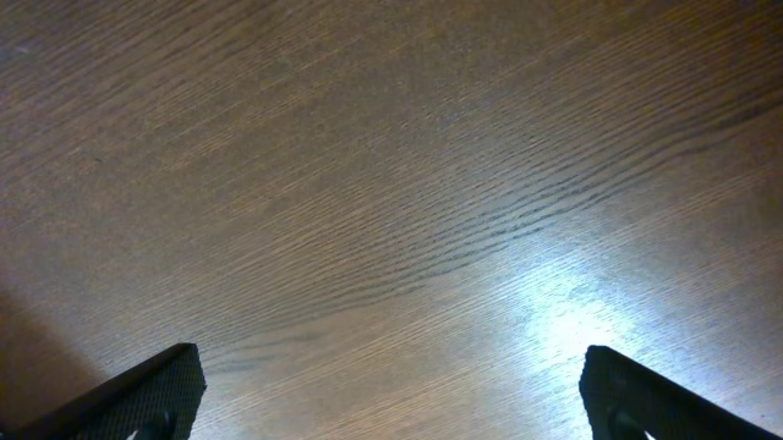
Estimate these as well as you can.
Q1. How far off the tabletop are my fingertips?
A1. Roughly 0.149 m.

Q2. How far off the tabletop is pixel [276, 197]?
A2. Roughly 0.000 m.

